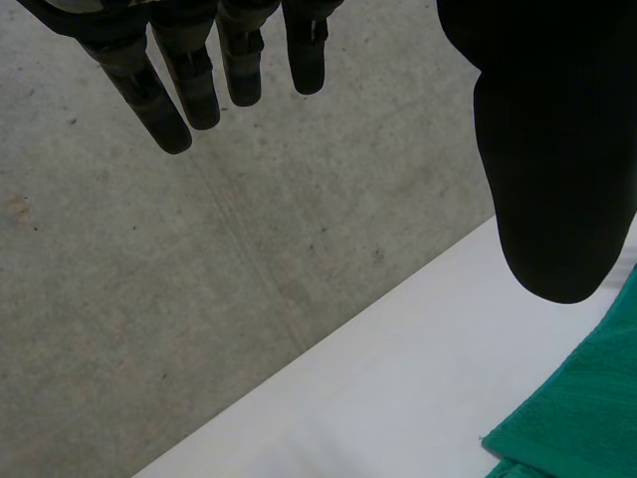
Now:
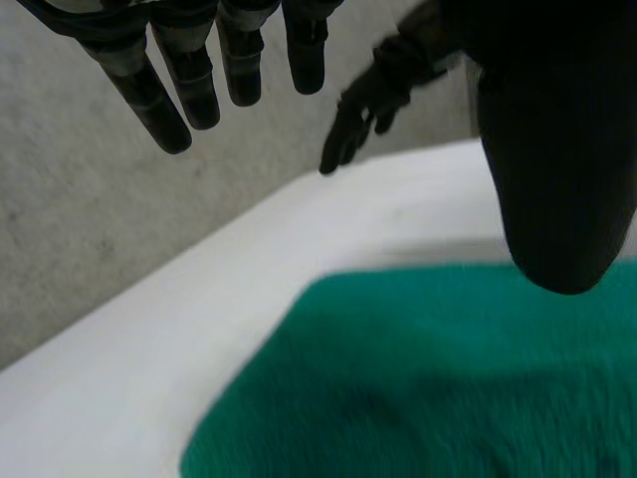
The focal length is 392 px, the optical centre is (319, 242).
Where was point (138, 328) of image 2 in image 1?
[436, 314]
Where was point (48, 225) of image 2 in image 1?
[343, 236]
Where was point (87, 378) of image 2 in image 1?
[413, 347]
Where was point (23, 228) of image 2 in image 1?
[329, 238]
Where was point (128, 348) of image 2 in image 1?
[438, 327]
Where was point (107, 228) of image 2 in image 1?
[379, 239]
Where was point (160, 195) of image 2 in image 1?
[414, 212]
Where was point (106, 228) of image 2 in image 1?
[378, 239]
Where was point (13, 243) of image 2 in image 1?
[324, 249]
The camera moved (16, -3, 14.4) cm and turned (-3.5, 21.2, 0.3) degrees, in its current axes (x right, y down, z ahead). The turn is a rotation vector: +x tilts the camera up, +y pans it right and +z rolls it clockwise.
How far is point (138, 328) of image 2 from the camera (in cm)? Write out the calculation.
In image 1: (436, 314)
Lens distortion: small
Corrected for the turn = (436, 314) rotated by (3.5, -21.2, -0.3) degrees = (287, 287)
Parallax in x = 287 - 138 = 149 px
Pixels from centre = 287 - 319 = -32 px
Depth = (focal length · move right - pixels from centre · move ahead) / parallax = (392 · 16 - (-32) · 14.4) / 149 = (6272 - (-460.8)) / 149 = 6732.8 / 149 = 45.2 cm
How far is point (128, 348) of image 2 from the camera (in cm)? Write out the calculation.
In image 1: (438, 327)
Lens distortion: small
Corrected for the turn = (438, 327) rotated by (3.5, -21.2, -0.3) degrees = (289, 299)
Parallax in x = 289 - 128 = 161 px
Pixels from centre = 289 - 319 = -30 px
Depth = (focal length · move right - pixels from centre · move ahead) / parallax = (392 · 16 - (-30) · 14.4) / 161 = (6272 - (-432)) / 161 = 6704 / 161 = 41.6 cm
